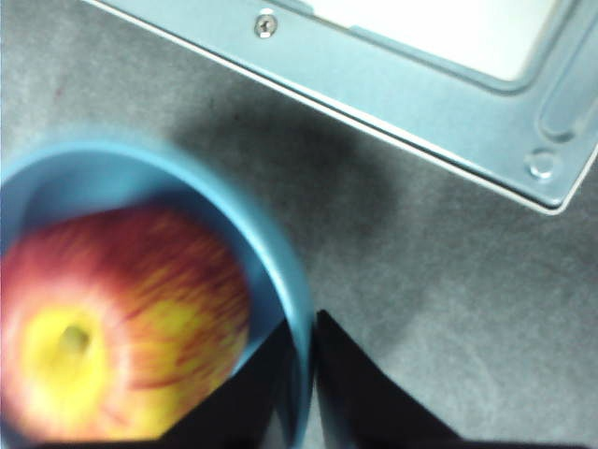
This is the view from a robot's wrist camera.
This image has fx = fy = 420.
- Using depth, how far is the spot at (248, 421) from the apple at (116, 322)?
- 5.0 centimeters
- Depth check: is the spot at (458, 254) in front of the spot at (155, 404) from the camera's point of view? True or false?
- False
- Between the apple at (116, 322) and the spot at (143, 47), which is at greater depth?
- The spot at (143, 47)
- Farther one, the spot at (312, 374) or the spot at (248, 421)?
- The spot at (312, 374)
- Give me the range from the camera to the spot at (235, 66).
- 11.3 centimeters
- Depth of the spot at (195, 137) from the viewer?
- 16.7 centimeters
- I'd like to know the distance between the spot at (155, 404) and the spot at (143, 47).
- 13.7 centimeters
